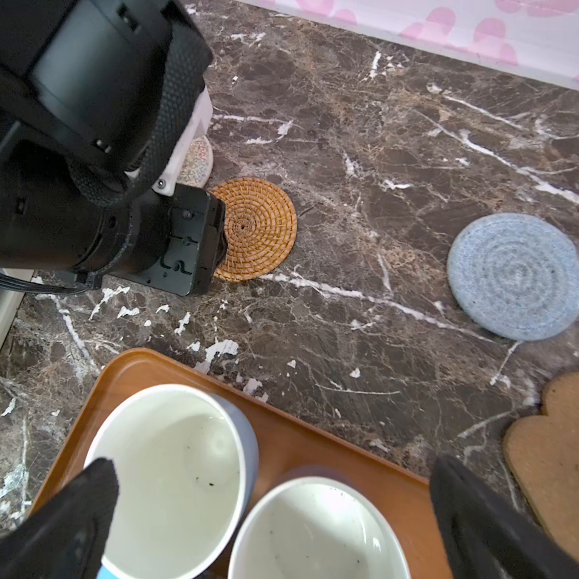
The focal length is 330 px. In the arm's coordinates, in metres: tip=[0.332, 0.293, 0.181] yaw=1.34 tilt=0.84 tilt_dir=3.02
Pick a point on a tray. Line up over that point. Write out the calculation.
Tray: pixel (295, 445)
Going straight down, the gripper lands at: (294, 443)
Error right in the picture ≈ 0.000 m
Error up in the picture ≈ -0.001 m
Picture right, in the arm's axes = (cos(yaw), sin(yaw)) = (cos(1.34), sin(1.34)) = (0.229, 0.973)
Picture up, in the arm's axes = (-sin(yaw), cos(yaw)) = (-0.973, 0.229)
Move = error right * picture right + error up * picture up = 0.000 * (0.229, 0.973) + (-0.001) * (-0.973, 0.229) = (0.001, 0.000) m
New position = tip + move = (0.332, 0.293) + (0.001, 0.000) = (0.333, 0.293) m
Distance to move = sqrt(0.001^2 + 0.000^2) = 0.001 m
Lined up to begin with (within 0.02 m)? 0.001 < 0.02, so yes
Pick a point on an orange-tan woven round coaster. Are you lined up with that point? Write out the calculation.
Orange-tan woven round coaster: pixel (259, 206)
Going straight down, the gripper lands at: (294, 443)
Error right in the picture ≈ -0.028 m
Error up in the picture ≈ 0.202 m
Picture right, in the arm's axes = (cos(yaw), sin(yaw)) = (cos(1.34), sin(1.34)) = (0.229, 0.973)
Picture up, in the arm's axes = (-sin(yaw), cos(yaw)) = (-0.973, 0.229)
Move = error right * picture right + error up * picture up = -0.028 * (0.229, 0.973) + 0.202 * (-0.973, 0.229) = (-0.203, 0.019) m
New position = tip + move = (0.332, 0.293) + (-0.203, 0.019) = (0.129, 0.312) m
Distance to move = sqrt((-0.203)^2 + 0.019^2) = 0.204 m
Lined up (within 0.02 m)? 0.204 >= 0.02, so no
